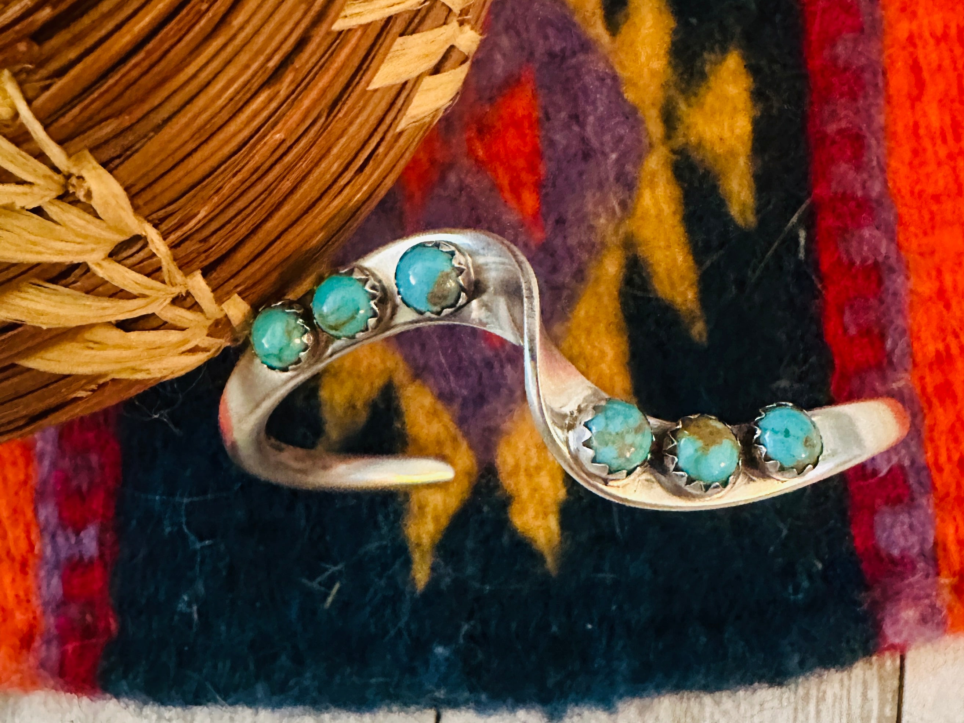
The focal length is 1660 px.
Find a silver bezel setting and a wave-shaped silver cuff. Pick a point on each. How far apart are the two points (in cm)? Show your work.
Silver bezel setting: at (688, 480), depth ≈ 15.3 cm
Wave-shaped silver cuff: at (551, 390), depth ≈ 15.2 cm
Difference across the image ≈ 1.5 cm
Depth difference = 15.3 − 15.2 = 0.1 cm
Distance = √(difference across the image² + depth difference²) = √(1.5² + 0.1²) = 1.5 cm
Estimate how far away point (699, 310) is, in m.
0.182
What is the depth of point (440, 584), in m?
0.178
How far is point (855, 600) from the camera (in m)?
0.177
